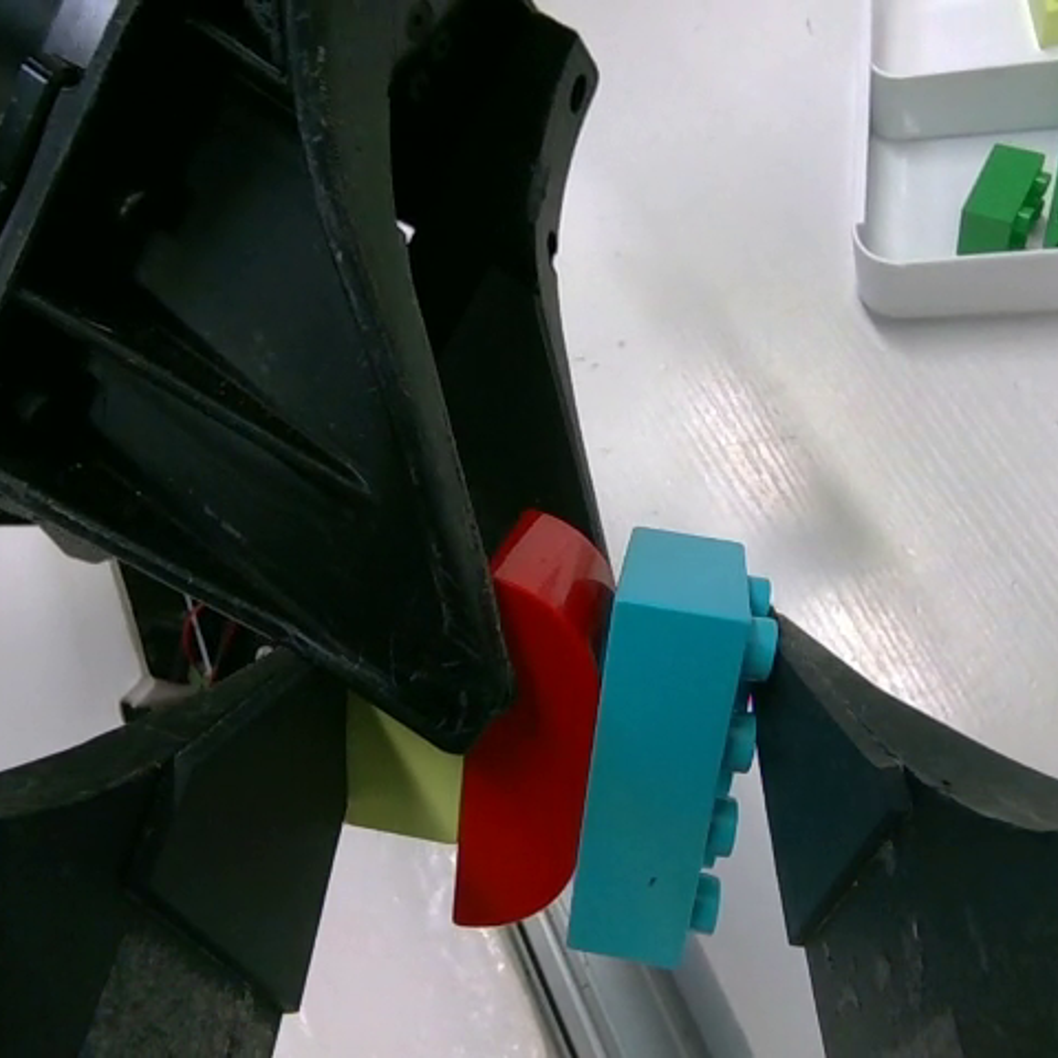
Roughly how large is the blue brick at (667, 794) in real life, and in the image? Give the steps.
Actual span ≈ 6.5 cm
Edge pixels: (641, 960), (708, 540)
Span in pixels = √((708 - 641)² + (960 - 540)²) = 425 px
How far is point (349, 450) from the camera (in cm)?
11.0
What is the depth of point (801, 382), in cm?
36.3
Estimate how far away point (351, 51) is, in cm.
9.9
